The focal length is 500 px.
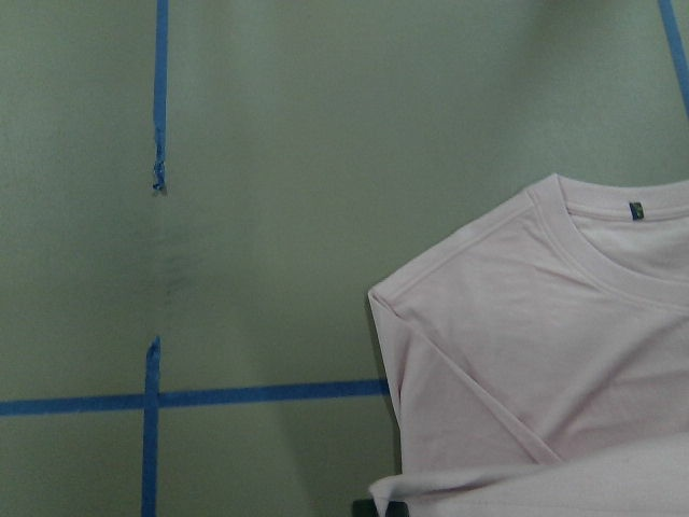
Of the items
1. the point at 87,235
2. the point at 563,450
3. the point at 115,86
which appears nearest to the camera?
the point at 563,450

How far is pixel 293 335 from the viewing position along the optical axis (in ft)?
1.13

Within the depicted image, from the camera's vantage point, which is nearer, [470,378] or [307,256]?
[470,378]

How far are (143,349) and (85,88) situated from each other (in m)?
0.22

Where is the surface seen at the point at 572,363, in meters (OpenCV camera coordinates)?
(0.148, 0.067, 0.327)

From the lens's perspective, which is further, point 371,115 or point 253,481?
point 371,115

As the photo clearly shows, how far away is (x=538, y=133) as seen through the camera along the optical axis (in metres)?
0.37

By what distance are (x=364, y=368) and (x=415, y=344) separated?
38 mm

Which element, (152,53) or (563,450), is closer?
(563,450)

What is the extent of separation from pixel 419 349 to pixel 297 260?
105mm

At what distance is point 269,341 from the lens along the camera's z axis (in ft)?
1.13

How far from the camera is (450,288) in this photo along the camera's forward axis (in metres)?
0.34

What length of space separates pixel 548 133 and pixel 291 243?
20.5 cm

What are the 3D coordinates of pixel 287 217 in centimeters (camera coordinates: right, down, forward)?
(-4.2, -3.2, 36.5)

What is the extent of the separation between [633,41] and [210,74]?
1.073ft

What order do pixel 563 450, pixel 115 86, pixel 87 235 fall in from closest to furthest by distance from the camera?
pixel 563 450
pixel 87 235
pixel 115 86

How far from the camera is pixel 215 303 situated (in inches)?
13.93

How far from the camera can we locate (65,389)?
13.62 inches

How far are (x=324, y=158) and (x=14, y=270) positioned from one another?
0.24 meters

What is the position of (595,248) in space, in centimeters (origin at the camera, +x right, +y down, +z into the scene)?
(17.2, -0.9, 34.4)

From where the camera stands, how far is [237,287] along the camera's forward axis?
35.6 centimetres

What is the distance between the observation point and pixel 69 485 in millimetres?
331

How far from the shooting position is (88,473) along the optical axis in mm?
332
